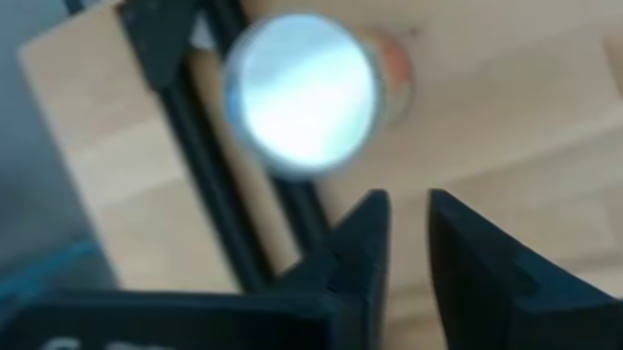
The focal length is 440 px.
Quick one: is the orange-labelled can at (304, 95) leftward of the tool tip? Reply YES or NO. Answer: YES
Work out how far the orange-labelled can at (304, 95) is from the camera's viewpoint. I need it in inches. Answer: 7.0 inches
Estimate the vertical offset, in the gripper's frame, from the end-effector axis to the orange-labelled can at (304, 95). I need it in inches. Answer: up by 0.4 inches
